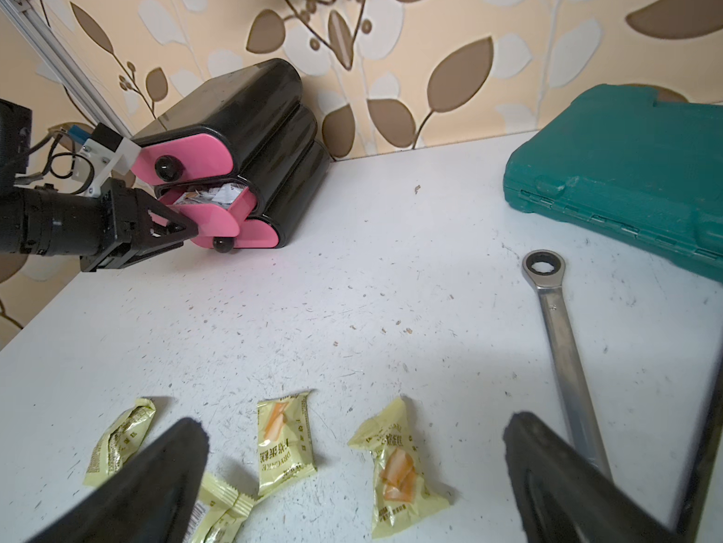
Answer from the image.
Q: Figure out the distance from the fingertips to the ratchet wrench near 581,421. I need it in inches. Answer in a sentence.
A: Measured at the fingertips, my distance to the ratchet wrench near 581,421 is 8.4 in.
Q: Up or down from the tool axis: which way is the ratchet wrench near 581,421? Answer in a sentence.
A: In the end effector's frame, the vertical direction toward the ratchet wrench near 581,421 is down.
